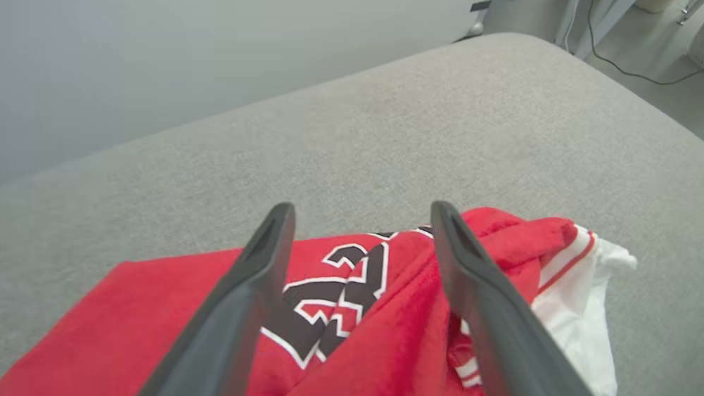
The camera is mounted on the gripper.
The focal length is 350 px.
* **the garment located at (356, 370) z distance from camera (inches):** 7
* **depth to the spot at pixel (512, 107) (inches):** 15
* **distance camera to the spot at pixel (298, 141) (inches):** 13
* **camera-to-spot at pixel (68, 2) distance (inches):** 14
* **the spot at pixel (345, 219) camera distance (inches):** 11
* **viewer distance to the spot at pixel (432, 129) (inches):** 14
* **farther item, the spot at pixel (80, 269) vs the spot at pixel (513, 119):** spot at pixel (513, 119)
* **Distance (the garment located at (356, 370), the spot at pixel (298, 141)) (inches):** 8
